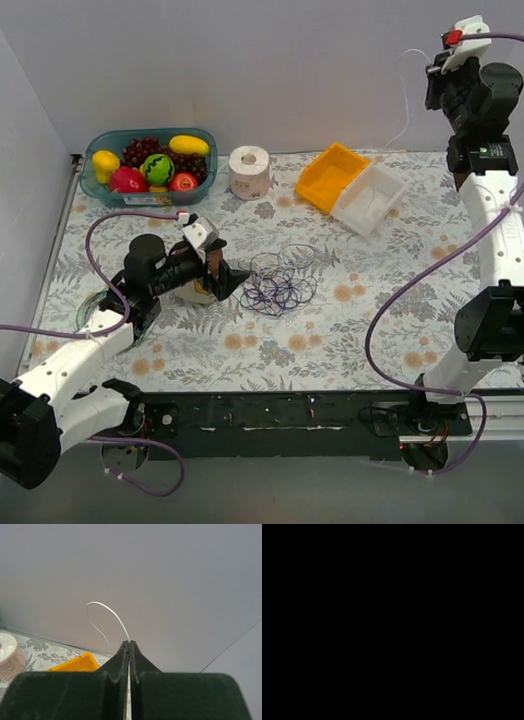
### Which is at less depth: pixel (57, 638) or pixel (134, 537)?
pixel (134, 537)

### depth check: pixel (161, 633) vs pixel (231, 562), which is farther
pixel (161, 633)

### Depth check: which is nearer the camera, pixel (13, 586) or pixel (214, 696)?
pixel (214, 696)

